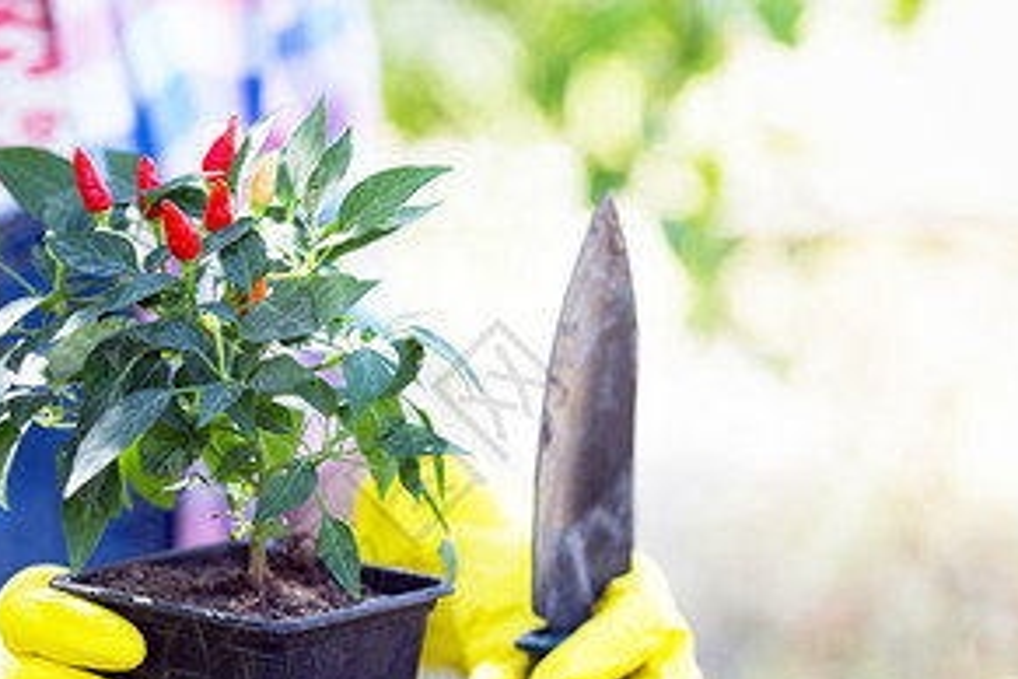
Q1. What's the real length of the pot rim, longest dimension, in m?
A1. 0.138 m

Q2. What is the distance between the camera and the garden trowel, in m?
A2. 0.928 m

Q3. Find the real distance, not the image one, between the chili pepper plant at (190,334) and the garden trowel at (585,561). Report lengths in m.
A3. 0.232 m

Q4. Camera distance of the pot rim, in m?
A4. 0.761 m

